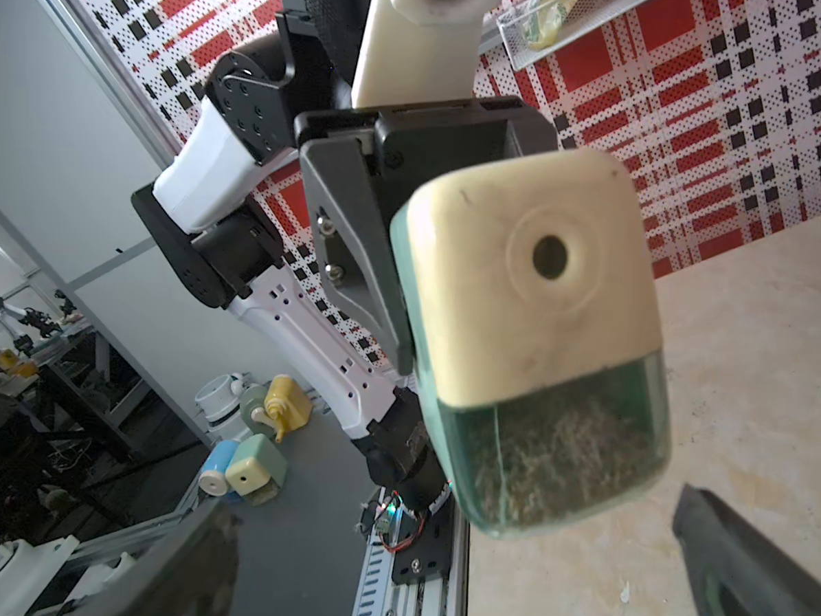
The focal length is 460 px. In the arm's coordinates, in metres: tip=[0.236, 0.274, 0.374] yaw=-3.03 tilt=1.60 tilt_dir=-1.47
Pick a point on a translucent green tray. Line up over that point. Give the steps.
Translucent green tray: at (559, 450)
Where the gripper would land: below the picture
Error right in the picture ≈ 0.025 m
Error up in the picture ≈ 0.010 m
Picture right, in the arm's axes = (cos(yaw), sin(yaw)) = (cos(-3.03), sin(-3.03)) = (-0.994, -0.111)
Picture up, in the arm's axes = (-sin(yaw), cos(yaw)) = (0.111, -0.994)
Move = error right * picture right + error up * picture up = 0.025 * (-0.994, -0.111) + 0.010 * (0.111, -0.994) = (-0.024, -0.013) m
Goal = tip + move = (0.236, 0.274) + (-0.024, -0.013) = (0.212, 0.261) m
Length of the move = sqrt((-0.024)^2 + (-0.013)^2) = 0.027 m
Lined up before the move (within 0.02 m)? 0.027 >= 0.02, so no
